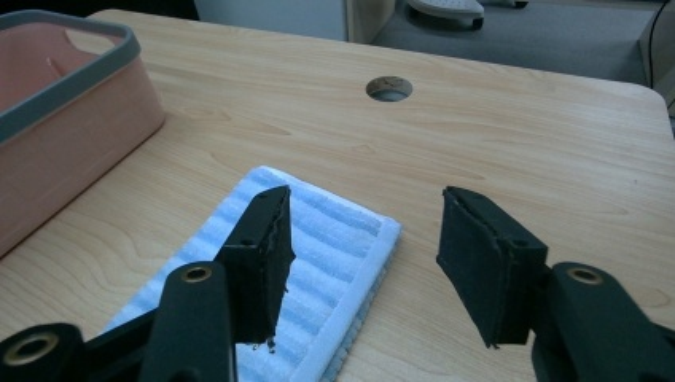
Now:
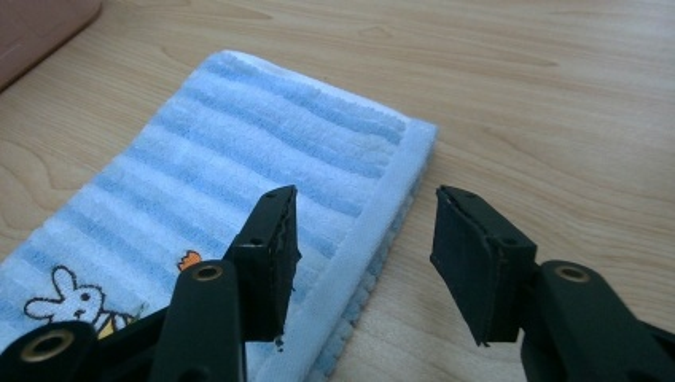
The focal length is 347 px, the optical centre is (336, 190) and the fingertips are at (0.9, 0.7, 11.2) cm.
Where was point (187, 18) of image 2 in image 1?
[228, 130]
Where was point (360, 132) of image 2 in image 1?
[352, 227]
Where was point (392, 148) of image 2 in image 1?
[372, 238]
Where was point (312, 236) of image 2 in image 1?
[322, 294]
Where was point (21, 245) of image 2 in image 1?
[135, 297]
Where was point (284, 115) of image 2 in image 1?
[303, 213]
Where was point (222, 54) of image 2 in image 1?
[261, 169]
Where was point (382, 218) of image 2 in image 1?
[366, 283]
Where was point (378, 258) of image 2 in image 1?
[363, 308]
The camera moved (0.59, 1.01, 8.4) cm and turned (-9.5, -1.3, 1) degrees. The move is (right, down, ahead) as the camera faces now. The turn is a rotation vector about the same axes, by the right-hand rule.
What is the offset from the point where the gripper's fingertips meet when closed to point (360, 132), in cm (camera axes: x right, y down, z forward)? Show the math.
Same point in image 1: (352, 227)
Lens distortion: small
Corrected for the turn = (352, 227) rotated by (9.5, 1.3, -1) degrees = (360, 169)
Shift in y = 169 − 132 = 37 px
Pixels from centre = 169 − 190 = -21 px
Depth = (focal length × move down − pixels from centre × move ahead) ÷ shift = (347 × 1.01 − (-21) × 8.4) ÷ 37 = (350.47 − (-176.4)) ÷ 37 = 526.87 ÷ 37 = 14.2 cm
Right of the camera = (x − centre x) × depth ÷ focal length = (360 − 336) × 14.2 ÷ 347 = 1.0 cm
Down from the camera = (y − centre y) × depth ÷ focal length = (132 − 190) × 14.2 ÷ 347 = -2.4 cm
From the fingertips = (right, down, depth) − fingertips = (1.0, -2.4, 14.2) − (0.9, 0.7, 11.2) = (0.1, -3.1, 3.0) cm
Between the fingers? no
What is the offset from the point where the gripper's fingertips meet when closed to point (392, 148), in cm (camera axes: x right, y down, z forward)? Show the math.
Same point in image 1: (372, 238)
Lens distortion: small
Corrected for the turn = (372, 238) rotated by (9.5, 1.3, -1) degrees = (380, 180)
Shift in y = 180 − 148 = 32 px
Pixels from centre = 180 − 190 = -10 px
Depth = (focal length × move down − pixels from centre × move ahead) ÷ shift = (347 × 1.01 − (-10) × 8.4) ÷ 32 = (350.47 − (-84)) ÷ 32 = 434.47 ÷ 32 = 13.6 cm
Right of the camera = (x − centre x) × depth ÷ focal length = (392 − 336) × 13.6 ÷ 347 = 2.2 cm
Down from the camera = (y − centre y) × depth ÷ focal length = (148 − 190) × 13.6 ÷ 347 = -1.6 cm
From the fingertips = (right, down, depth) − fingertips = (2.2, -1.6, 13.6) − (0.9, 0.7, 11.2) = (1.3, -2.3, 2.4) cm
Between the fingers? no
